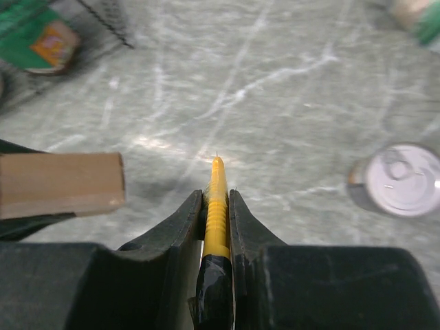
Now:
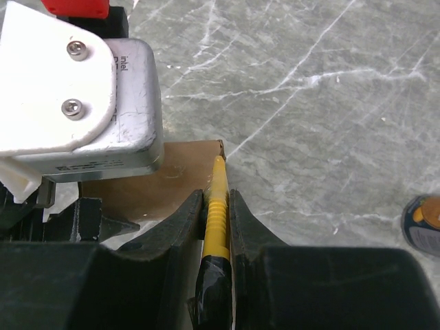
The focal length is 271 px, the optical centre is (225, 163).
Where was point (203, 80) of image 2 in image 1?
[162, 121]
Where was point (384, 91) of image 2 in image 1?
[302, 82]
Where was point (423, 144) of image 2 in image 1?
[352, 114]
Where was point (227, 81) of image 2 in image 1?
[178, 116]
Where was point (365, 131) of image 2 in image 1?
[293, 120]
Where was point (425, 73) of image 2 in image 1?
[336, 55]
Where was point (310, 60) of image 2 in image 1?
[234, 80]
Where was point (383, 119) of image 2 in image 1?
[306, 105]
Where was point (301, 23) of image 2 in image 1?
[221, 57]
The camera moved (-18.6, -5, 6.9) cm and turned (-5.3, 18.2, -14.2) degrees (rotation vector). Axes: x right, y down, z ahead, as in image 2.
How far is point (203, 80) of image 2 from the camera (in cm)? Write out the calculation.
In image 1: (162, 121)
Lens distortion: small
Without the rotation = (162, 121) rotated by (5.3, -18.2, 14.2) degrees = (77, 59)
Disparity in x = 77 - 203 = -126 px
Pixels from centre = 77 - 225 = -148 px
Depth = (focal length · move right - pixels from centre · move ahead) / disparity = (271 · (-18.6) - (-148) · 6.9) / (-126) = (-5040.6 - (-1021.2)) / (-126) = -4019.4 / (-126) = 31.9 cm
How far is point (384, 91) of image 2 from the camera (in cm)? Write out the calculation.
In image 1: (302, 82)
Lens distortion: small
Without the rotation = (302, 82) rotated by (5.3, -18.2, 14.2) degrees = (236, 69)
Disparity in x = 236 - 384 = -148 px
Pixels from centre = 236 - 225 = 11 px
Depth = (focal length · move right - pixels from centre · move ahead) / disparity = (271 · (-18.6) - 11 · 6.9) / (-148) = (-5040.6 - 75.9) / (-148) = -5116.5 / (-148) = 34.6 cm
